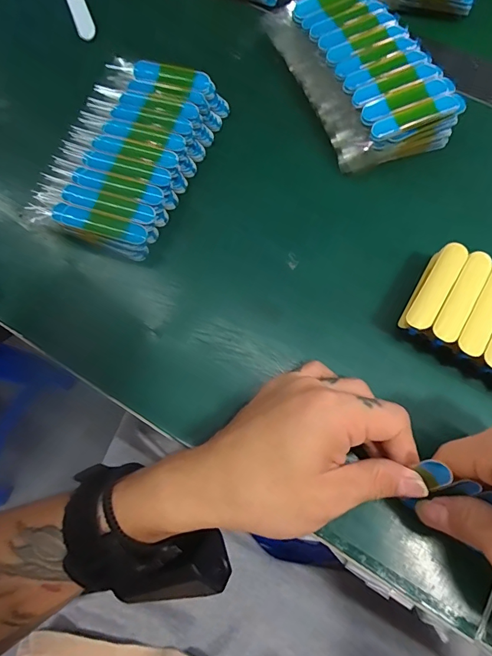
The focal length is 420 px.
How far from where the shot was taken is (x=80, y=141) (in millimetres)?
325

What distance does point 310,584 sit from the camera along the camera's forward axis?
43.2cm

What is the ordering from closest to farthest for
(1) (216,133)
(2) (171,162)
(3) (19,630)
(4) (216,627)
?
(3) (19,630) < (2) (171,162) < (1) (216,133) < (4) (216,627)

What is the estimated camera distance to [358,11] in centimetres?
32.0

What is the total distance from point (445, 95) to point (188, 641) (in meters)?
0.500

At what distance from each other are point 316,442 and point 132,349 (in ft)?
0.498

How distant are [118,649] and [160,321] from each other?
1.003 ft

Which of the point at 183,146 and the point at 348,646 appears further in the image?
the point at 348,646

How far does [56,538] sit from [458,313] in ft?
0.821

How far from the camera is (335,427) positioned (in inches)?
7.67

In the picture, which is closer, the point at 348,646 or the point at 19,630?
the point at 19,630

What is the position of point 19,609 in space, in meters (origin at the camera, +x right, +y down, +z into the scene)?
(-0.120, 0.149, 0.232)

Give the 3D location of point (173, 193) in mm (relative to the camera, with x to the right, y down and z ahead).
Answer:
(-53, -100, 309)

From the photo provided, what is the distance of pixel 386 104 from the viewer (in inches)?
11.30

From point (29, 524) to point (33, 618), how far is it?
0.183 ft

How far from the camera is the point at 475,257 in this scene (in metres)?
0.249

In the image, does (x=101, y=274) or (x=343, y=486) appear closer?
(x=343, y=486)

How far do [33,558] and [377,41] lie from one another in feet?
1.331

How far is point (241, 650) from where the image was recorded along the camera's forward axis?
399 millimetres

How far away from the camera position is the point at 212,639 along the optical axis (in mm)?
402

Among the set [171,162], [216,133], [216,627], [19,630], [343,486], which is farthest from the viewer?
[216,627]

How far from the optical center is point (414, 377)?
0.866ft

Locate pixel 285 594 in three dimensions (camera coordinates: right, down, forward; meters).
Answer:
(0.040, 0.263, 0.422)
